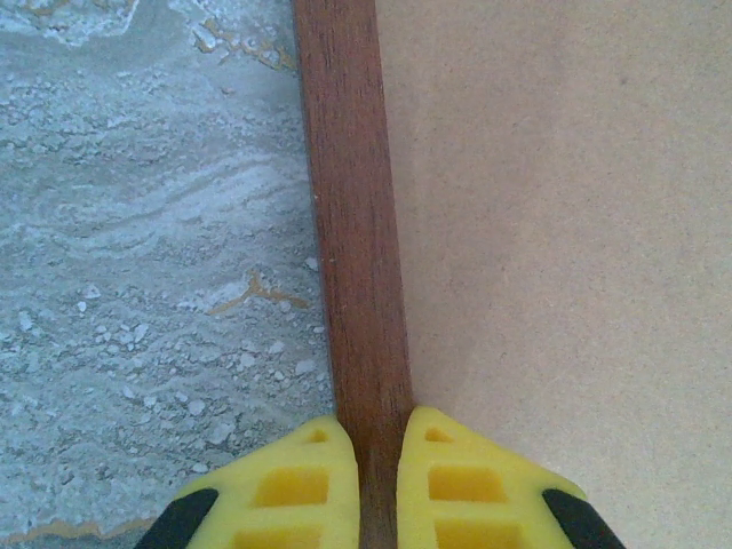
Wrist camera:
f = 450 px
(1) In this picture, how far from the camera is the surface at 376,158?
Solution: Maybe 8.7 centimeters.
(2) What is the depth value of the surface at 372,431?
Solution: Maybe 9.0 centimeters.
(3) depth check: the surface at 358,432 beyond the surface at 517,496?
Solution: yes
(4) What's the camera depth reading for the surface at 58,100?
Solution: I'd say 8.8 centimeters.
(5) how far away is the surface at 265,356 from the camera in this shot
Solution: It's roughly 9.7 centimeters from the lens.
(6) Estimate the distance from the camera to the surface at 388,308.
Solution: It's roughly 8.9 centimeters from the lens.
(7) Please compute the straight-line distance between the surface at 517,496 and the surface at 376,158.
Solution: Roughly 6.2 centimeters in a straight line.
